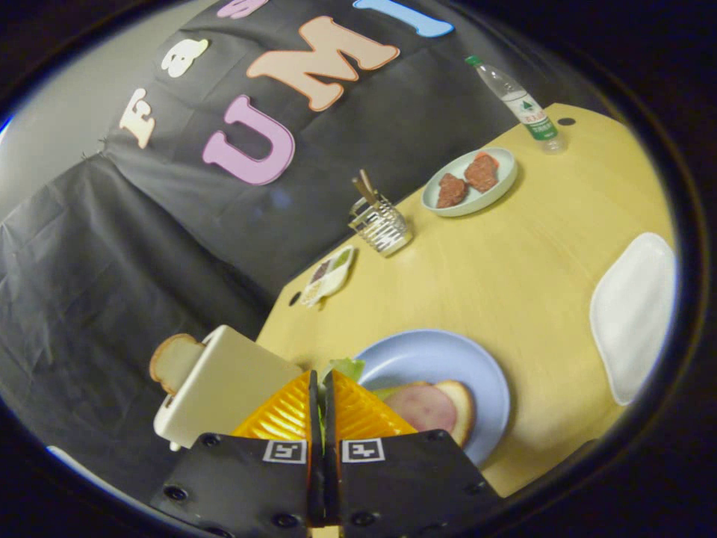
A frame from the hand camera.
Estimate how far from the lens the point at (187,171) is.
70.5 cm.

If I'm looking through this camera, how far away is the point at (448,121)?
53.1 cm.

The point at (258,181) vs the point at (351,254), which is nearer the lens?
The point at (351,254).

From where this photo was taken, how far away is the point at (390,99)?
51.6 cm.

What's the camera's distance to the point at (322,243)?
85.4 cm.

